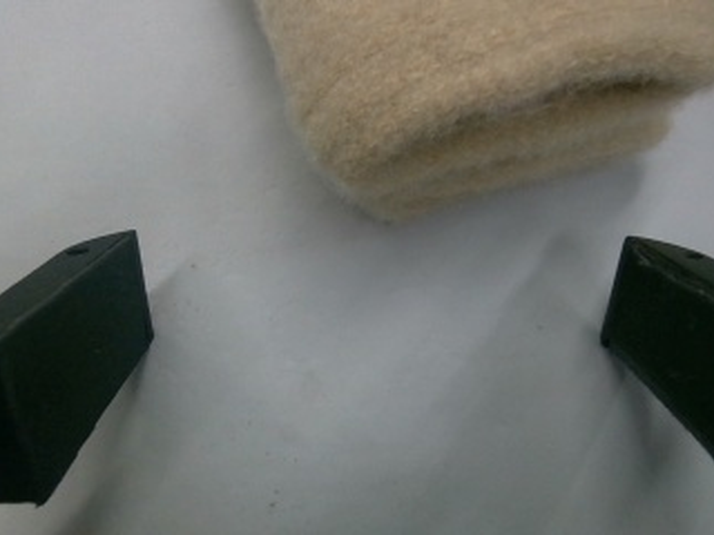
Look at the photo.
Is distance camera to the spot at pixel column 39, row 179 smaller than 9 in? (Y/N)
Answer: Y
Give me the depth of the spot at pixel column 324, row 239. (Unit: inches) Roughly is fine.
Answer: around 4 in
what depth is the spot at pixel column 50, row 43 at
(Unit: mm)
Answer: around 125 mm
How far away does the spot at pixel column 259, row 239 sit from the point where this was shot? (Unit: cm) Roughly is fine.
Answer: around 10 cm
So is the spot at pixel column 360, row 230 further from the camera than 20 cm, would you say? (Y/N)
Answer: N
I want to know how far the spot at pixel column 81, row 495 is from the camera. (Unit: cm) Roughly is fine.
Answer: around 8 cm
